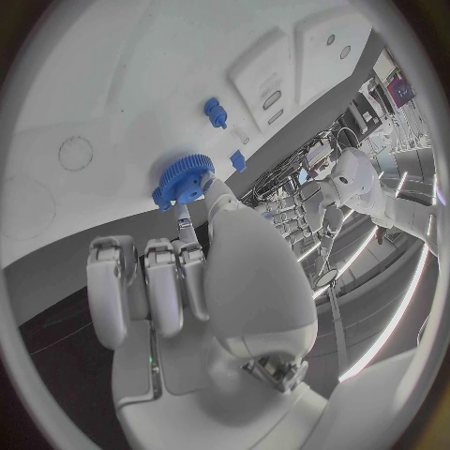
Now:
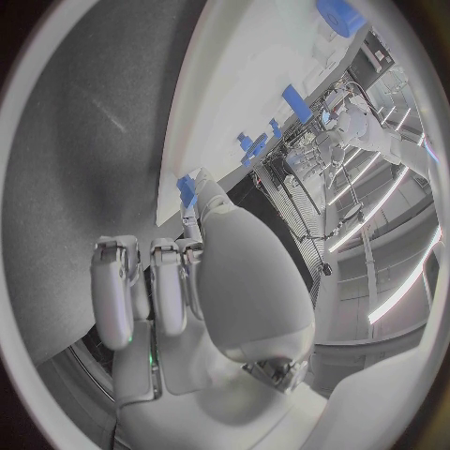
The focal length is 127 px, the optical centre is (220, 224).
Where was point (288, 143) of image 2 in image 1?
[260, 195]
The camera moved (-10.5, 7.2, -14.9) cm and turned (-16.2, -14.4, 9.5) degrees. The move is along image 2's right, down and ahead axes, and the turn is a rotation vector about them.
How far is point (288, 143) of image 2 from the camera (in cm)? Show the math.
In image 1: (260, 195)
Lens distortion: too large to triangulate
Estimated depth ≈ 69.6 cm
